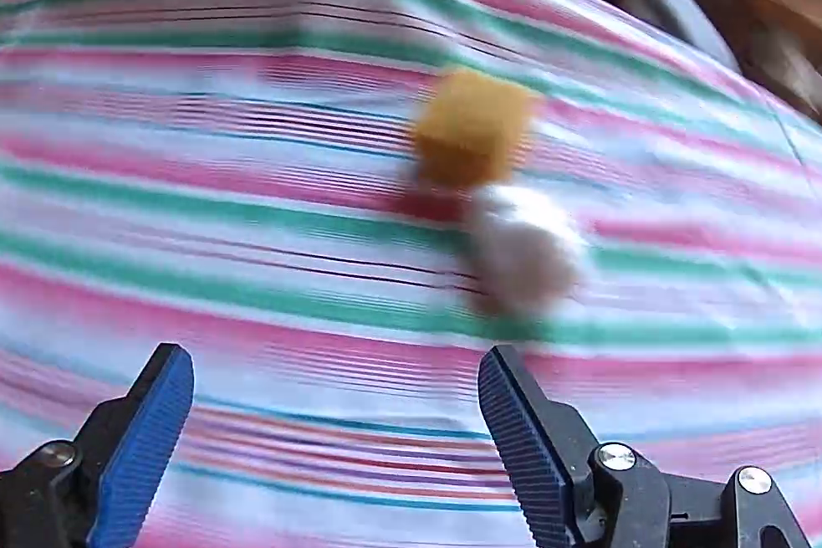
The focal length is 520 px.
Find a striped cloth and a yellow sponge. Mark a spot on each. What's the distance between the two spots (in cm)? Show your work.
Striped cloth: at (168, 145), depth ≈ 28.6 cm
Yellow sponge: at (470, 130), depth ≈ 25.7 cm
Difference in the image plane ≈ 16.6 cm
Depth difference = 28.6 − 25.7 = 2.9 cm
Distance = √(difference in the image plane² + depth difference²) = √(16.6² + 2.9²) = 16.9 cm
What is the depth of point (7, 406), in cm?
18.5
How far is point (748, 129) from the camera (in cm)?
33.0
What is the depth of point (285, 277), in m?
0.239
